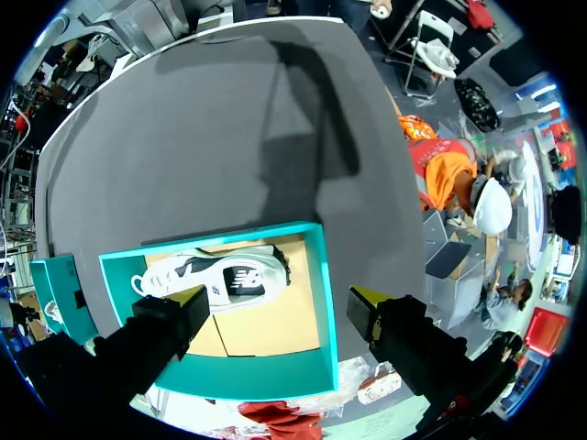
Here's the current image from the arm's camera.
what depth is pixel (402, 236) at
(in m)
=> 0.371
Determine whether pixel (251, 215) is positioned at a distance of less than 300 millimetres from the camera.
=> nope
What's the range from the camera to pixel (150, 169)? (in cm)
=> 35.6
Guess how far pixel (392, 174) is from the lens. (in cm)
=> 37.1
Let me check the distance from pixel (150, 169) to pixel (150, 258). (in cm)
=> 20.3
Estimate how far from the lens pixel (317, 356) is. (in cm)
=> 33.1
